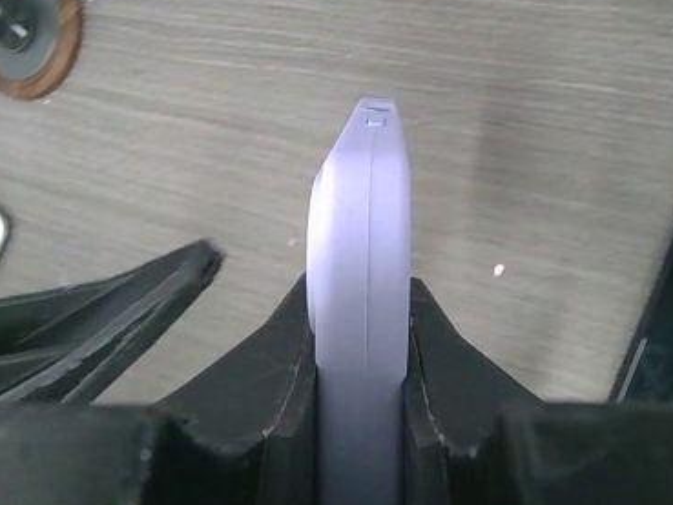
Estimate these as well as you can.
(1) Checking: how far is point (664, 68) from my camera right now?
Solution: Estimated at 11.7in.
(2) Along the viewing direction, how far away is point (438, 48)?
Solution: The depth is 13.5in.
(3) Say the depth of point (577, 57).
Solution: Point (577, 57) sits about 12.3in away.
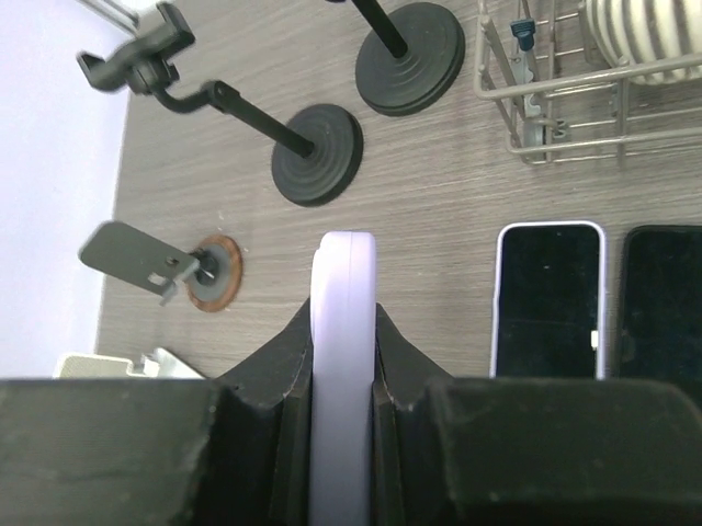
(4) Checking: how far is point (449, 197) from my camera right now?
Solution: Estimated at 14.9in.
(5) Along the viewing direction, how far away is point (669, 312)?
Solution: The depth is 10.8in.
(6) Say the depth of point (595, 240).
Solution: Point (595, 240) sits about 11.9in away.
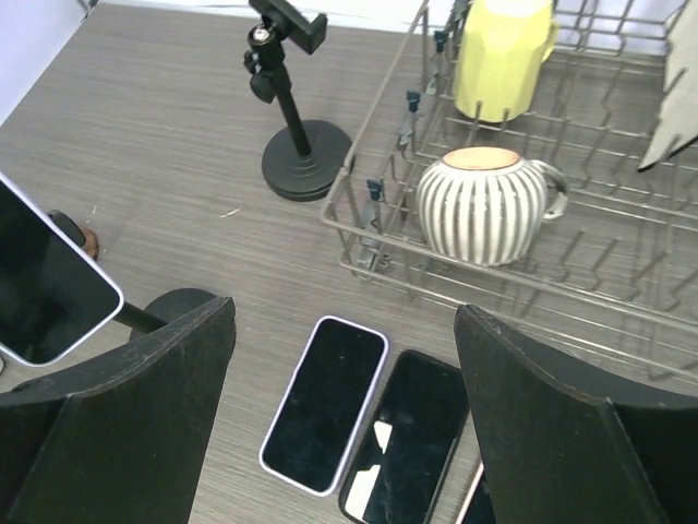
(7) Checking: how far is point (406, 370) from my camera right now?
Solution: Estimated at 15.3in.
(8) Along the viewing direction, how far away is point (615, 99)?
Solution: The depth is 19.0in.
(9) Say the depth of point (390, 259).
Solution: Point (390, 259) sits about 16.0in away.
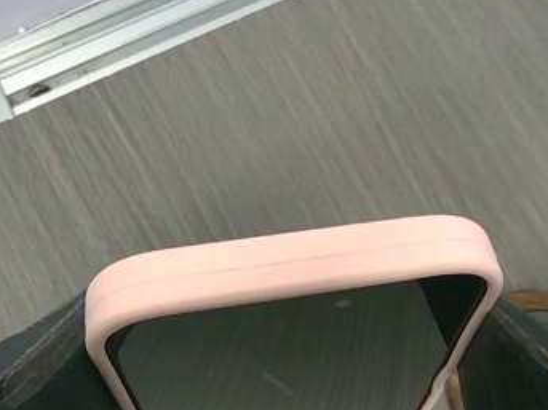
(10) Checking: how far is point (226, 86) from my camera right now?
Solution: Estimated at 13.0in.
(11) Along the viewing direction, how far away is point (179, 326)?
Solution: The depth is 4.1in.
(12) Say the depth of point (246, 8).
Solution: Point (246, 8) sits about 13.7in away.
